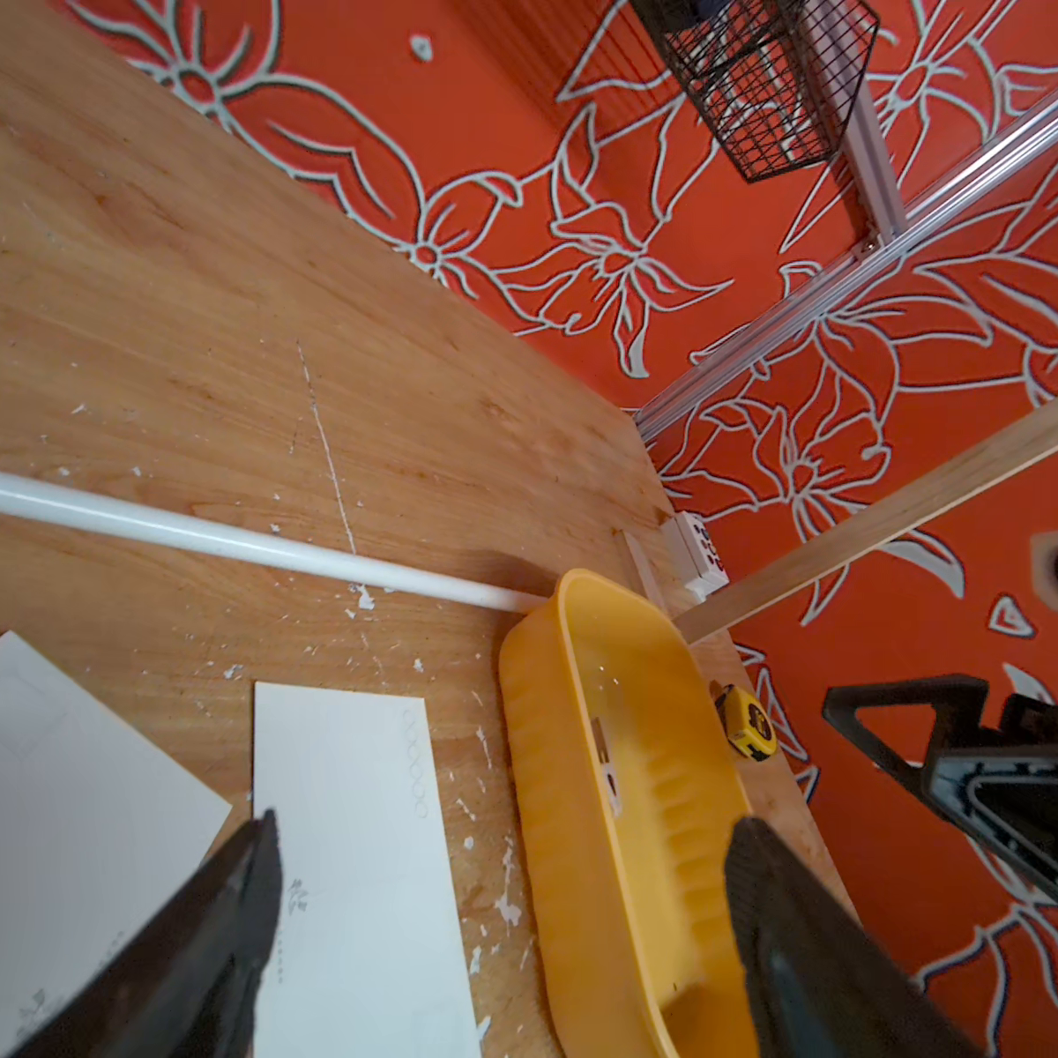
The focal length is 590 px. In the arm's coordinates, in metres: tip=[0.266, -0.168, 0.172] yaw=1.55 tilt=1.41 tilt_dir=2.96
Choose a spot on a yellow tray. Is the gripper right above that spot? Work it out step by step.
Yellow tray: at (605, 692)
Where the gripper would land: (112, 1027)
Offset right in the picture ≈ 0.246 m
Offset up in the picture ≈ 0.215 m
Picture right, in the arm's axes = (cos(yaw), sin(yaw)) = (cos(1.55), sin(1.55)) = (0.021, 1.000)
Picture up, in the arm's axes = (-sin(yaw), cos(yaw)) = (-1.000, 0.021)
Move = offset right · picture right + offset up · picture up = 0.246 · (0.021, 1.000) + 0.215 · (-1.000, 0.021) = (-0.210, 0.251) m
New position = tip + move = (0.266, -0.168) + (-0.210, 0.251) = (0.056, 0.083) m
Distance to move = √((-0.210)² + 0.251²) = 0.327 m
Lined up (within 0.02 m)? 0.327 ≥ 0.02, so no
